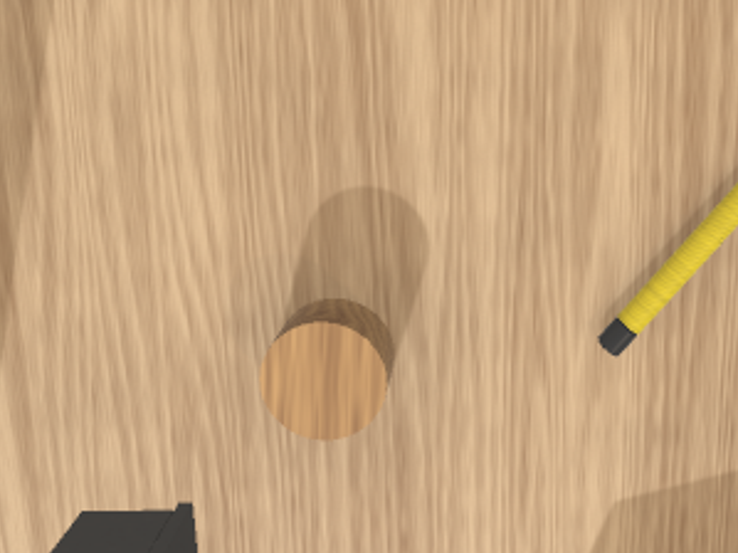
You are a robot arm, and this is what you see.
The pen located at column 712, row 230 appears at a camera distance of 326 millimeters.
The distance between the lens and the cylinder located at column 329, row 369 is 337 millimeters.
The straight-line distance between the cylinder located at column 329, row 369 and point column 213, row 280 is 57 millimeters.
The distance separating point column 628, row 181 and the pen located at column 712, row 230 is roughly 34 millimeters.
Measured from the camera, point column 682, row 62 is 322 millimeters away.
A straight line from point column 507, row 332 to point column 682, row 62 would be 115 millimeters long.
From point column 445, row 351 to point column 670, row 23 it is 142 millimeters.
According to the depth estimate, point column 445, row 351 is 360 millimeters from the camera.
